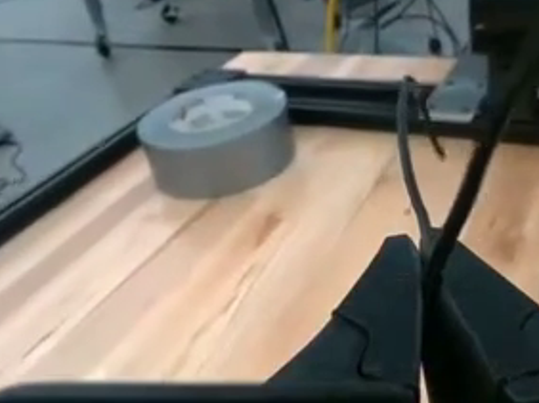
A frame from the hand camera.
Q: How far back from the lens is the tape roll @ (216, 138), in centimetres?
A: 54.0 cm.
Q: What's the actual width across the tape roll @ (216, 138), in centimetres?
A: 12.8 cm.
